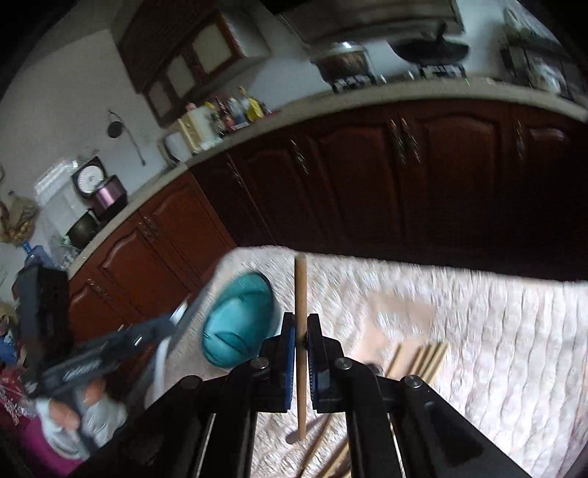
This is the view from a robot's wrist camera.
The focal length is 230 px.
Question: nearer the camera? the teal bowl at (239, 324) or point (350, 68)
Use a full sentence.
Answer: Of point (350, 68) and the teal bowl at (239, 324), the one nearer the lens is the teal bowl at (239, 324).

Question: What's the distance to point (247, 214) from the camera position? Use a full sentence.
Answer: By my estimate, point (247, 214) is 128.5 centimeters from the camera.

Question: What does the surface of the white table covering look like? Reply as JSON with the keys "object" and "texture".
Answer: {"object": "white table covering", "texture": "quilted or embossed"}

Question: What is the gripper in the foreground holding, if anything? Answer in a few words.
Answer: A thin wooden stick

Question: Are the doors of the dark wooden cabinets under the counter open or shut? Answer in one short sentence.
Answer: The cabinet doors are shut.

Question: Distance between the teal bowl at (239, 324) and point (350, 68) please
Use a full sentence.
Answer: The direct distance between the teal bowl at (239, 324) and point (350, 68) works out to 93.3 centimeters.

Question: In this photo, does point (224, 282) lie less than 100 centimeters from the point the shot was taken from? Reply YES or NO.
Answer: YES

